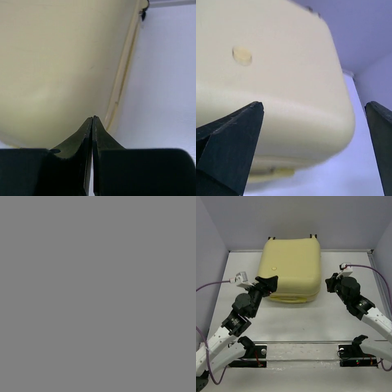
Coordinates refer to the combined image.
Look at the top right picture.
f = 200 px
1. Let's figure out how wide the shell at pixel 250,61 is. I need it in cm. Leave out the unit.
2.6
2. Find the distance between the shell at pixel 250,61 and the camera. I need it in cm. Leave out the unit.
27.0
